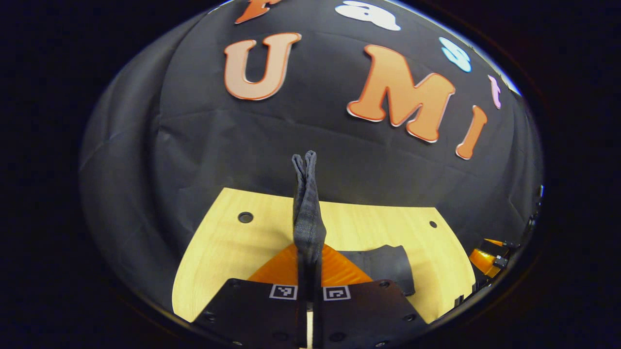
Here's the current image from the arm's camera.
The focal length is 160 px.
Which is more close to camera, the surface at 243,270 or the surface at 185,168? surface at 243,270
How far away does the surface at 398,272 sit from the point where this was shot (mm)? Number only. 302
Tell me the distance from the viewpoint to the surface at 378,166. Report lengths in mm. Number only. 514
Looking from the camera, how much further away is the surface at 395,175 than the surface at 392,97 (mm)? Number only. 174
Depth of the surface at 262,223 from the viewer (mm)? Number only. 493
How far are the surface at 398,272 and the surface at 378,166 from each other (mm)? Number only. 406
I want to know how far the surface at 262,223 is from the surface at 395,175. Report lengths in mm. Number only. 515
